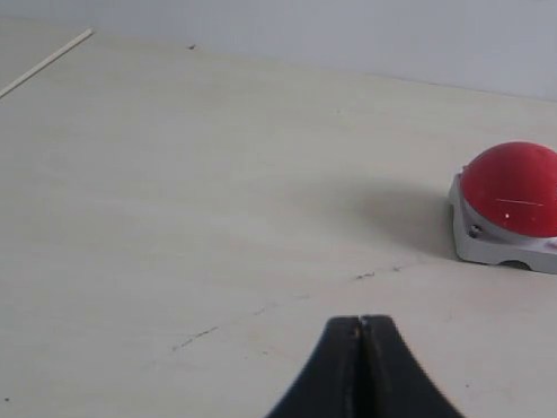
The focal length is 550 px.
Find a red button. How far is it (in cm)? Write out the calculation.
Position in the image: (520, 185)
Endpoints: (523, 142), (523, 234)
Size in pixels = 234 - 142 = 92 px
True size ≈ 6.6 cm
Depth = focal length * true size / size in pixels = 550 * 6.6 / 92 = 39.5 cm
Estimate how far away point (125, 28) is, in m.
0.676
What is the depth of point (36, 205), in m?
0.406
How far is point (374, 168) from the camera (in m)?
0.495
